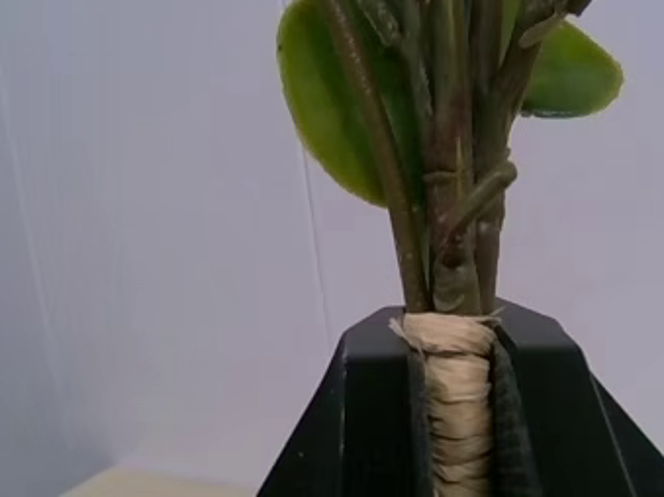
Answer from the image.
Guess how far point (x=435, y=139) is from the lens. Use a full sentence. From the look of it, point (x=435, y=139) is 7.8 cm from the camera.
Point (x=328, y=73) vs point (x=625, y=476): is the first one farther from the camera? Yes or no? yes
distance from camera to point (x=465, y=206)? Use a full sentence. In this image, the depth of point (x=465, y=206) is roughly 7.9 cm.
